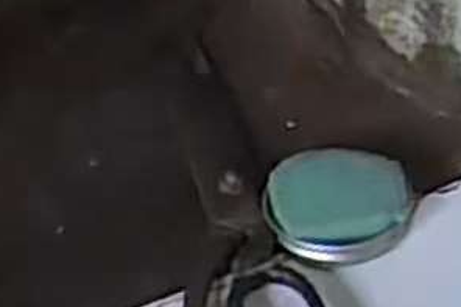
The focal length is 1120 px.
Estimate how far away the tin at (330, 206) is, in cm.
42.4
